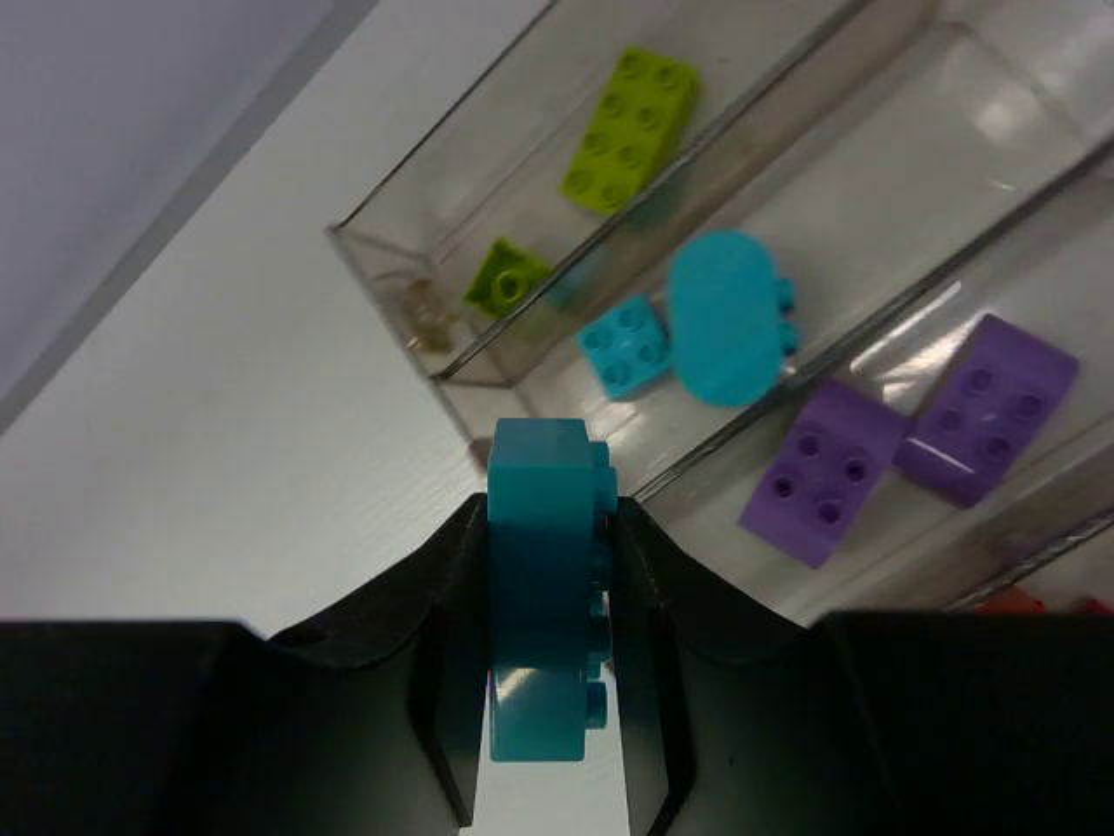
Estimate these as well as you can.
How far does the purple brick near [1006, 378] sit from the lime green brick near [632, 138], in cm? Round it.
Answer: Approximately 16 centimeters.
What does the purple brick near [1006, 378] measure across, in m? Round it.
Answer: Just about 0.03 meters.
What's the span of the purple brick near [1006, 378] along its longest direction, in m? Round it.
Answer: That's around 0.06 meters.
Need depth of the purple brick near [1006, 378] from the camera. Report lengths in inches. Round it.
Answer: I'd say 9 inches.
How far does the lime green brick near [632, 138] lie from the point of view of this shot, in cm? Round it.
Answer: 27 centimeters, roughly.
